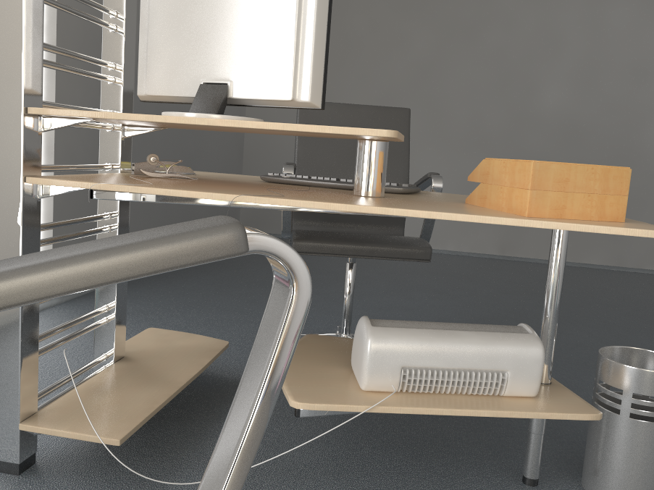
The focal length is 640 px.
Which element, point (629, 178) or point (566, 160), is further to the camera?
point (566, 160)

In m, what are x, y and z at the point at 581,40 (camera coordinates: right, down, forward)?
(2.14, -1.72, 5.44)

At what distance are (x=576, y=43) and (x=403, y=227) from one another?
3644 millimetres

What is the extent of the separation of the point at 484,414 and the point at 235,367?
1.20 meters

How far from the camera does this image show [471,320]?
344 cm

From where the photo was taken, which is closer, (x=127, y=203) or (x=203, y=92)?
(x=203, y=92)

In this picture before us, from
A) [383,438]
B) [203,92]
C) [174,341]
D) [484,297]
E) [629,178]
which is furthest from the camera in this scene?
[484,297]

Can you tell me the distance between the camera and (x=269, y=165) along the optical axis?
6.02m

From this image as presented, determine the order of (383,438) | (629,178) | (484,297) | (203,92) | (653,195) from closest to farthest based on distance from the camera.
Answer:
(629,178), (203,92), (383,438), (484,297), (653,195)

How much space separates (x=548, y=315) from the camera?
1.65 meters

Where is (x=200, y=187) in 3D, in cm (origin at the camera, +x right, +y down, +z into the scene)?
(-30, -13, 149)

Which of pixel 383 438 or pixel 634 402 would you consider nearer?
pixel 634 402

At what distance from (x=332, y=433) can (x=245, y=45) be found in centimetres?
114

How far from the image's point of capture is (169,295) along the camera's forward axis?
3487mm

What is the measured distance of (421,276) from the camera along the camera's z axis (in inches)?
183

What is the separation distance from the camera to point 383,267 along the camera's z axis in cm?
488

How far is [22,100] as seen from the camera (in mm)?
1428

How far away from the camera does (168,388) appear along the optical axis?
5.99 ft

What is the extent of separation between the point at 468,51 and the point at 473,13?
324mm

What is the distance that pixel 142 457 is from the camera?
66.9 inches

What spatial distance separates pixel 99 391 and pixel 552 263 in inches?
49.3

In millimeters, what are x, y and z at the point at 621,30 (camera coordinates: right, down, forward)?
(2447, -1786, 5387)

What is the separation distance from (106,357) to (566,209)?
1.42 m
